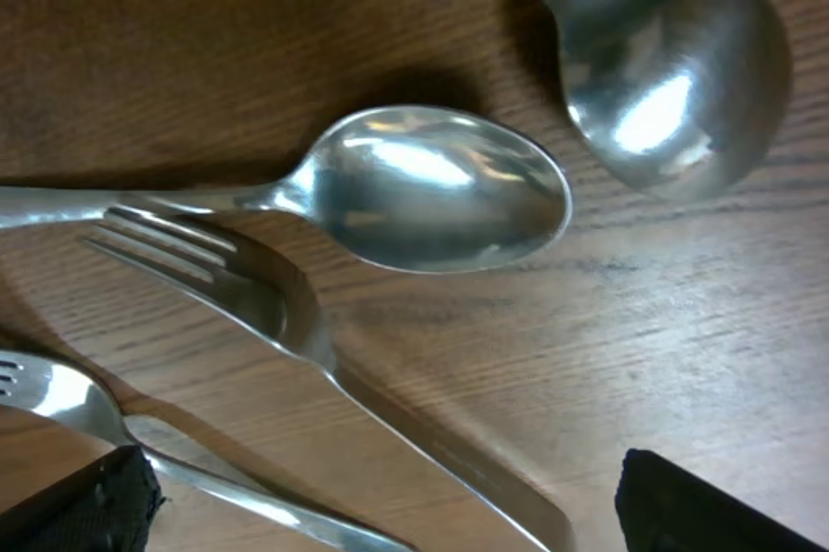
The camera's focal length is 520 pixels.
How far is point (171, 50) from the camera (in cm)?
12.0
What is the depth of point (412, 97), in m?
0.122
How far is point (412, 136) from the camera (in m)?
0.119
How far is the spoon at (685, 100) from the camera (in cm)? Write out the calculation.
Actual span ≈ 5.3 cm
Edge pixels: (565, 100), (788, 100)
Span in the image = 788 − 565 = 223 px
Distance = focal length × actual span / span in the image = 520 × 5.3 / 223 = 12.4 cm
